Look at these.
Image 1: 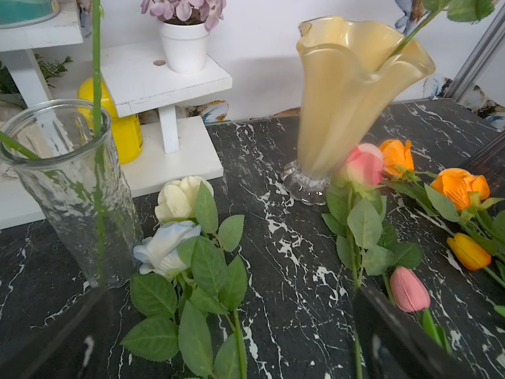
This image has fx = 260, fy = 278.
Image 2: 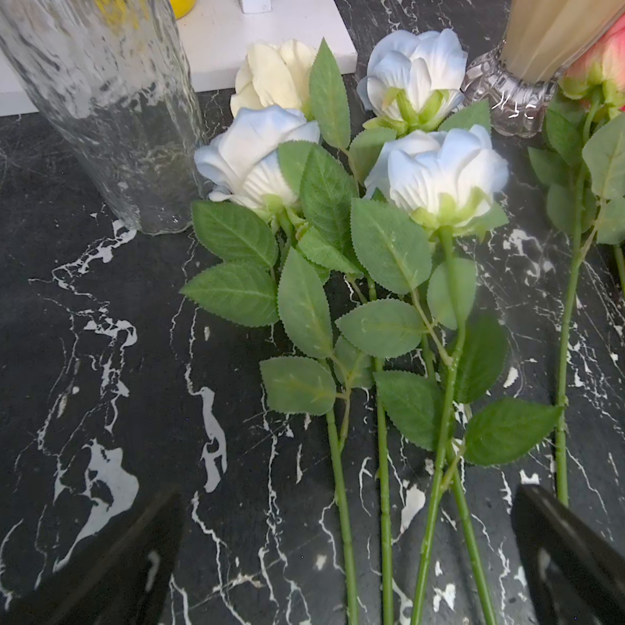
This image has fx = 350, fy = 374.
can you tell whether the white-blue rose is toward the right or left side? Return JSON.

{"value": "right"}

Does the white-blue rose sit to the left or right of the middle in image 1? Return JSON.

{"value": "left"}

